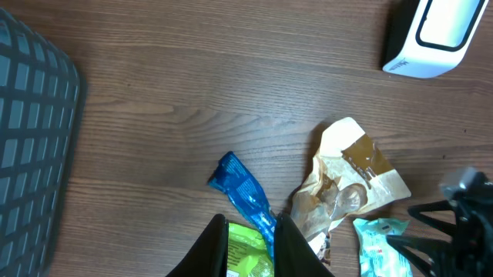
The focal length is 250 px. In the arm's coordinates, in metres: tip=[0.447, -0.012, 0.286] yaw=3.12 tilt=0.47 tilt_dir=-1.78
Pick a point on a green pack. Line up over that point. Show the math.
Green pack: at (249, 260)
Going straight down, the gripper lands at: (229, 163)
Error right in the image ≈ 0.028 m
Error up in the image ≈ -0.136 m
Image right, in the arm's axes = (cos(yaw), sin(yaw)) = (cos(3.12), sin(3.12)) = (-1.000, 0.022)
Image up, in the arm's axes = (-sin(yaw), cos(yaw)) = (-0.022, -1.000)
Move = error right × image right + error up × image up = 0.028 × (-1.000, 0.022) + (-0.136) × (-0.022, -1.000) = (-0.025, 0.137) m
Goal = tip + move = (0.447, -0.012) + (-0.025, 0.137) = (0.422, 0.125) m
Distance to move = √((-0.025)² + 0.137²) = 0.139 m
Lined up before moving (within 0.02 m)? 0.139 ≥ 0.02, so no
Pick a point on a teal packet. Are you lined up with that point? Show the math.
Teal packet: at (382, 262)
Going straight down, the gripper lands at: (229, 163)
Error right in the image ≈ 0.237 m
Error up in the image ≈ -0.155 m
Image right, in the arm's axes = (cos(yaw), sin(yaw)) = (cos(3.12), sin(3.12)) = (-1.000, 0.022)
Image up, in the arm's axes = (-sin(yaw), cos(yaw)) = (-0.022, -1.000)
Move = error right × image right + error up × image up = 0.237 × (-1.000, 0.022) + (-0.155) × (-0.022, -1.000) = (-0.234, 0.160) m
Goal = tip + move = (0.447, -0.012) + (-0.234, 0.160) = (0.213, 0.148) m
Distance to move = √((-0.234)² + 0.160²) = 0.283 m
Lined up (within 0.02 m)? 0.283 ≥ 0.02, so no
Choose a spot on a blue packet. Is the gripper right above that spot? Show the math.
Blue packet: at (233, 181)
Going straight down, the gripper lands at: (229, 163)
Error right in the image ≈ 0.007 m
Error up in the image ≈ -0.025 m
Image right, in the arm's axes = (cos(yaw), sin(yaw)) = (cos(3.12), sin(3.12)) = (-1.000, 0.022)
Image up, in the arm's axes = (-sin(yaw), cos(yaw)) = (-0.022, -1.000)
Move = error right × image right + error up × image up = 0.007 × (-1.000, 0.022) + (-0.025) × (-0.022, -1.000) = (-0.006, 0.025) m
Goal = tip + move = (0.447, -0.012) + (-0.006, 0.025) = (0.441, 0.013) m
Distance to move = √((-0.006)² + 0.025²) = 0.026 m
Lined up (within 0.02 m)? 0.026 ≥ 0.02, so no
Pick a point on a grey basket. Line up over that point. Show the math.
Grey basket: at (41, 85)
Going straight down, the gripper lands at: (229, 163)
Error right in the image ≈ -0.197 m
Error up in the image ≈ 0.090 m
Image right, in the arm's axes = (cos(yaw), sin(yaw)) = (cos(3.12), sin(3.12)) = (-1.000, 0.022)
Image up, in the arm's axes = (-sin(yaw), cos(yaw)) = (-0.022, -1.000)
Move = error right × image right + error up × image up = -0.197 × (-1.000, 0.022) + 0.090 × (-0.022, -1.000) = (0.195, -0.094) m
Goal = tip + move = (0.447, -0.012) + (0.195, -0.094) = (0.642, -0.106) m
Distance to move = √(0.195² + (-0.094)²) = 0.216 m
Lined up before moving (within 0.02 m)? 0.216 ≥ 0.02, so no
